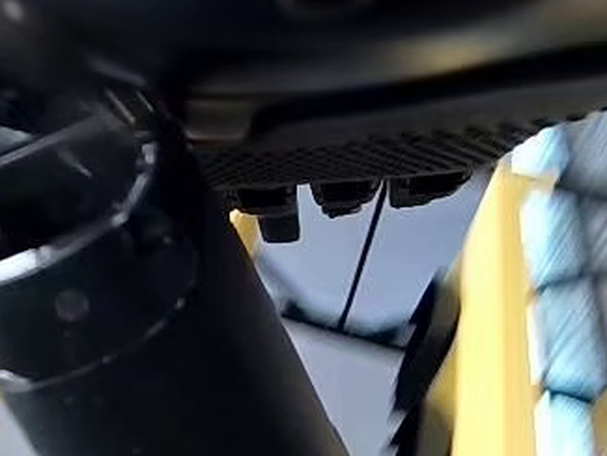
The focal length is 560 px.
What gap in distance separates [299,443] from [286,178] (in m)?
0.035

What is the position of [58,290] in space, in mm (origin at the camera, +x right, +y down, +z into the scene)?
(-23, 6, 51)

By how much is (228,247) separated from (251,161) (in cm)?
1.4

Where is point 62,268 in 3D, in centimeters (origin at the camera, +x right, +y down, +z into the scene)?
(-2.2, 0.4, 5.1)

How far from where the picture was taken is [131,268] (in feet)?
0.172

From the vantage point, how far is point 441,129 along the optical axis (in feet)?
0.220

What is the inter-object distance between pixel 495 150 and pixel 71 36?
0.167ft

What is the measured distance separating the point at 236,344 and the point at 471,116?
0.035 metres

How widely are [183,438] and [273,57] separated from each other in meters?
0.038

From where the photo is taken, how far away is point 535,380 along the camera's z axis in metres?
0.659

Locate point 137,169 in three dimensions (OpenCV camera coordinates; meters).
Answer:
(-0.016, -0.005, 0.055)

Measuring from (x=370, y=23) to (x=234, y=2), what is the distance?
1.2 cm

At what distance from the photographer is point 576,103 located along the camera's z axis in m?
0.063

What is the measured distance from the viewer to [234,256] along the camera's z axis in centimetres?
6.1

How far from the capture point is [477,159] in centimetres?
7.8

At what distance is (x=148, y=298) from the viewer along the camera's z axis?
0.174ft

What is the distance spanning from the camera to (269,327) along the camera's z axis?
0.207 feet

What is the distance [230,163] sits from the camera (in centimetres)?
7.0
